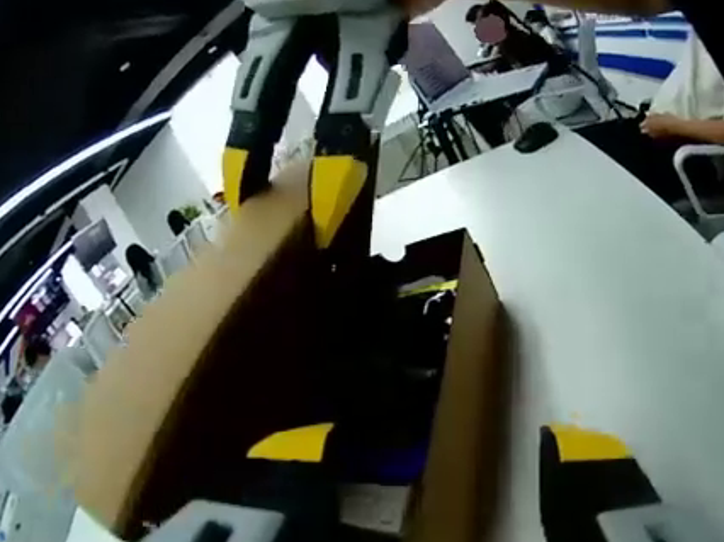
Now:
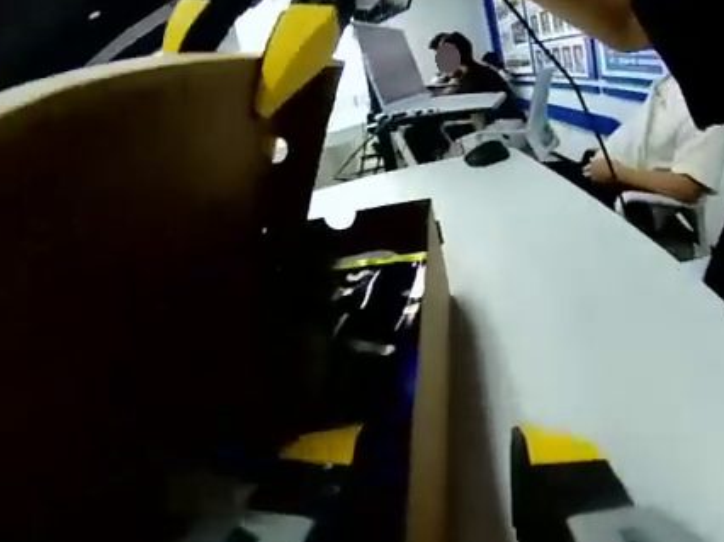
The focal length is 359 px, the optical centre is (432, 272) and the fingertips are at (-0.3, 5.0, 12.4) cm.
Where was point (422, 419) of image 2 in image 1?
[444, 428]
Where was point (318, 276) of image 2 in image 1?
[384, 304]
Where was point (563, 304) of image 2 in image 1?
[596, 301]
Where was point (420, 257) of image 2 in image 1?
[457, 286]
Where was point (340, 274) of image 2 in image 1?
[401, 299]
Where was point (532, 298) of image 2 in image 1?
[570, 296]
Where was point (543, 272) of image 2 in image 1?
[581, 268]
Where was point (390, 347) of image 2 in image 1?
[431, 371]
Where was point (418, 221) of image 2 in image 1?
[456, 253]
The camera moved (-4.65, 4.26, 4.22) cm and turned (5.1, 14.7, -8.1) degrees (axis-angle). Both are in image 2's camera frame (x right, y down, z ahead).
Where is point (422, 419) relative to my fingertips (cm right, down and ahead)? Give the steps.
In image 1: (444, 428)
Lens distortion: small
With the camera's turn undone = (444, 428) rotated by (-5.1, -14.7, 8.1) degrees = (322, 467)
Parallax in x = 322 - 422 = -100 px
Pixels from centre = 322 - 432 = -110 px
Depth = (focal length * move right - pixels from centre * move ahead) / parallax = (359 * (-4.65) - (-110) * 4.22) / (-100) = (-1669.35 - (-464.2)) / (-100) = -1205.15 / (-100) = 12.1 cm
Right of the camera ≈ -0.4 cm
Down from the camera ≈ 5.3 cm
Offset = (right, down, depth) - fingertips = (-0.4, 5.3, 12.1) - (-0.3, 5.0, 12.4) = (-0.1, 0.3, -0.3) cm
Is that point where the fingertips would close? yes
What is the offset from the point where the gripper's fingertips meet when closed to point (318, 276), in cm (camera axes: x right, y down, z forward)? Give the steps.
In image 1: (384, 304)
Lens distortion: small
With the camera's turn undone = (384, 304) rotated by (-5.1, -14.7, 8.1) degrees = (277, 326)
Parallax in y = 326 - 276 = 50 px
Pixels from centre = 326 - 272 = 54 px
Depth = (focal length * move down - pixels from centre * move ahead) / parallax = (359 * 4.26 - 54 * 4.22) / 50 = (1529.34 - 227.88) / 50 = 1301.46 / 50 = 26.0 cm
Right of the camera ≈ -8.5 cm
Down from the camera ≈ 0.3 cm
Offset = (right, down, depth) - fingertips = (-8.5, 0.3, 26.0) - (-0.3, 5.0, 12.4) = (-8.2, -4.7, 13.6) cm
Is that point where the fingertips would close? no
